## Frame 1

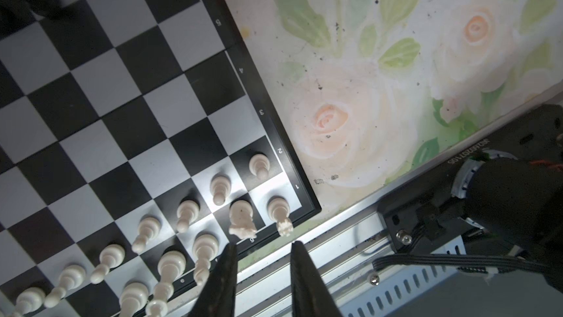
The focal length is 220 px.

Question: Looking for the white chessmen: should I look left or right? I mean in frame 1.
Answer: left

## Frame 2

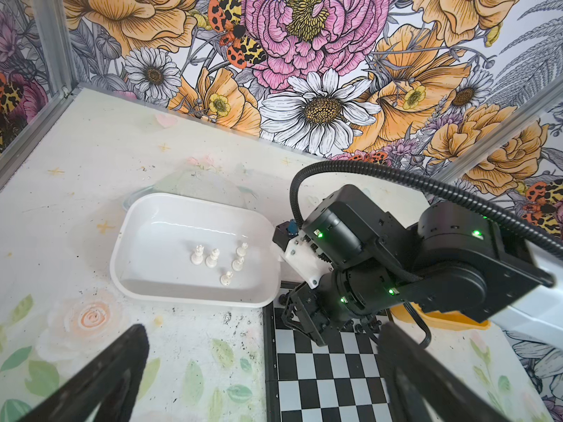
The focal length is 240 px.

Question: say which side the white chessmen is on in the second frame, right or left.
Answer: left

